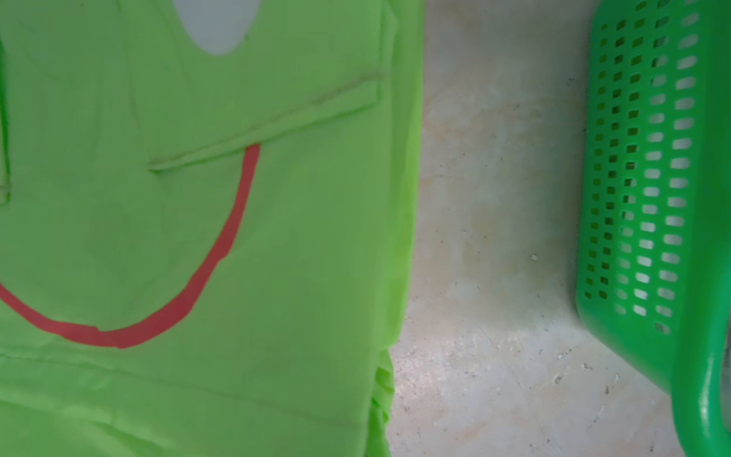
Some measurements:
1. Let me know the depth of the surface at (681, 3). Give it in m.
Depth: 0.167 m.
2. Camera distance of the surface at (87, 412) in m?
Roughly 0.165 m.
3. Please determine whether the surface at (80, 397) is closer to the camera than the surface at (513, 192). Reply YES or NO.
YES
